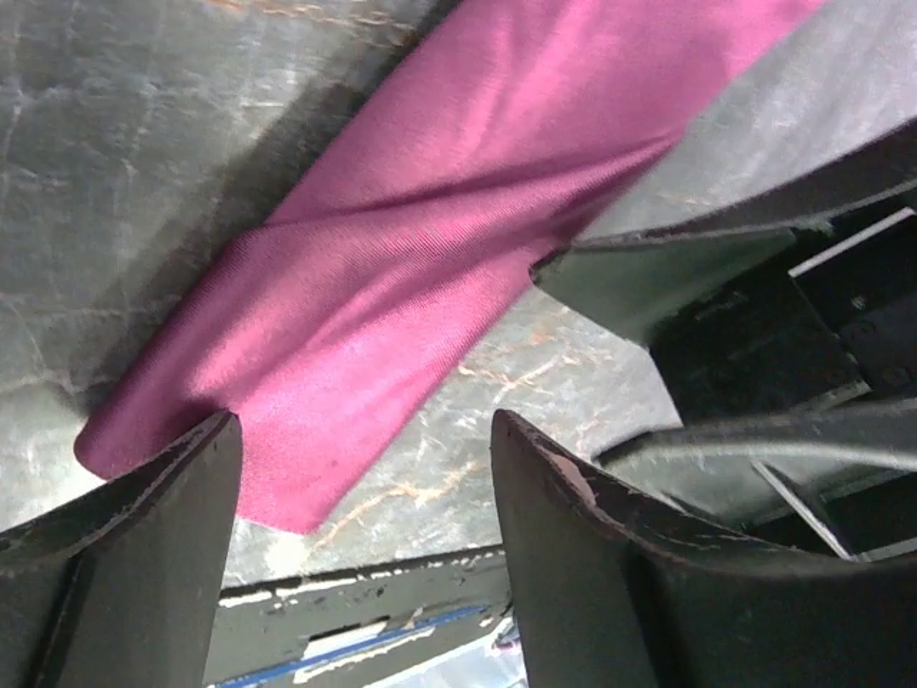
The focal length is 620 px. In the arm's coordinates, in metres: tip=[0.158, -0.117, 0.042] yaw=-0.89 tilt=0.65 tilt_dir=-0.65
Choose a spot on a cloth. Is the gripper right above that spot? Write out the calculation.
Cloth: at (549, 92)
Where the gripper would land: (313, 372)
Offset right in the picture ≈ 0.077 m
Offset up in the picture ≈ 0.056 m
Picture right, in the arm's axes = (cos(yaw), sin(yaw)) = (cos(-0.89), sin(-0.89)) = (0.629, -0.777)
Picture up, in the arm's axes = (-sin(yaw), cos(yaw)) = (0.777, 0.629)
Move = offset right × picture right + offset up × picture up = 0.077 × (0.629, -0.777) + 0.056 × (0.777, 0.629) = (0.092, -0.025) m
Goal = tip + move = (0.158, -0.117) + (0.092, -0.025) = (0.250, -0.142) m
Length of the move = √(0.092² + (-0.025)²) = 0.095 m
Lined up (within 0.02 m)? 0.095 ≥ 0.02, so no
